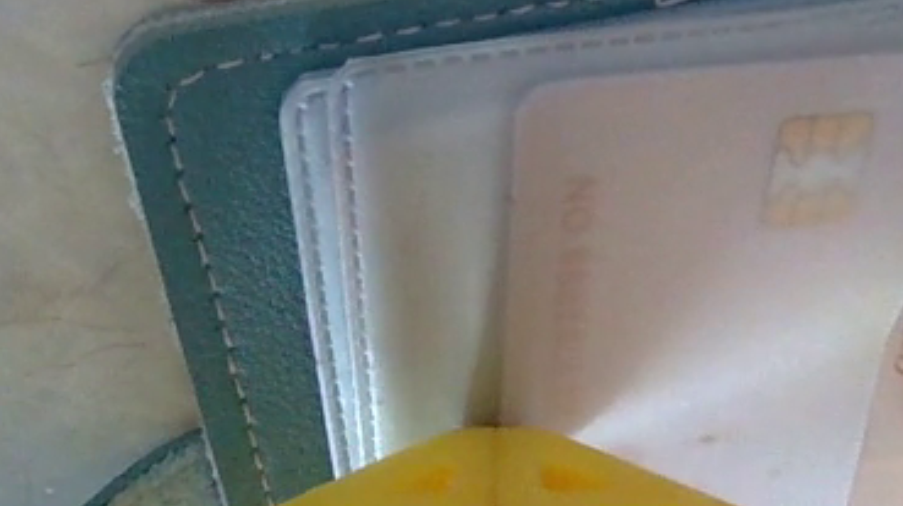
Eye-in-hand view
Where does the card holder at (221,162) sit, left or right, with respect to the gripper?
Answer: left
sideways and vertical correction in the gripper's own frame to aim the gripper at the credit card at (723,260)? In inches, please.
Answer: right: 0.8 inches, then up: 0.8 inches
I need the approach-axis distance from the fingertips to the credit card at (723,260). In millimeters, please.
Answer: approx. 7 millimeters
